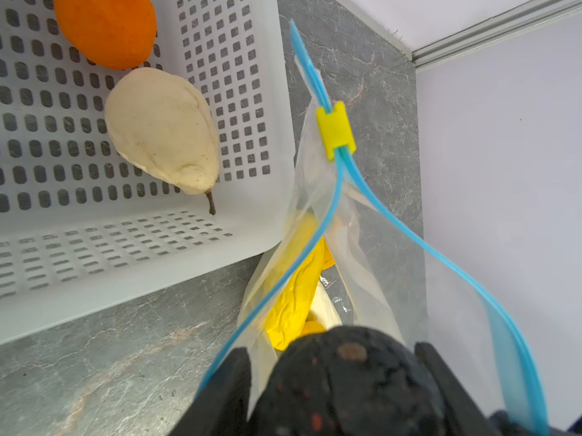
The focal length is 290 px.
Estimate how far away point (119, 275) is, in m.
0.145
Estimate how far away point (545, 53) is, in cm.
54.9
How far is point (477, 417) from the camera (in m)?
0.065
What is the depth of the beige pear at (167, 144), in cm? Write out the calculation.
Actual span ≈ 6.6 cm
Edges: (149, 173), (200, 92)
Span in pixels = √((200 - 149)² + (173 - 92)²) = 96 px
Distance = focal length · actual span / span in pixels = 290 · 6.6 / 96 = 19.9 cm
